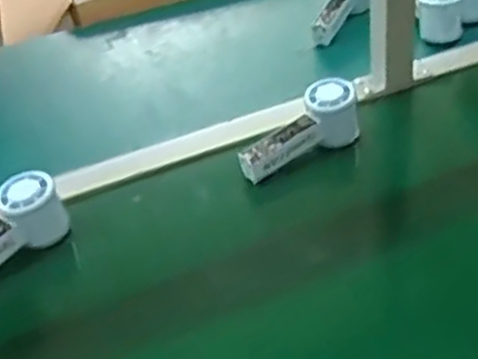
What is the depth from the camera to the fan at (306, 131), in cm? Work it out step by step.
Edges: (237, 155), (357, 105)
Actual span across the view ~ 14.5 cm
Span in the image = sqrt((357 - 237)**2 + (155 - 105)**2) = 130 px
Focal length ~ 730 px
Depth = focal length * actual span / span in the image = 730 * 14.5 / 130 = 81.4 cm
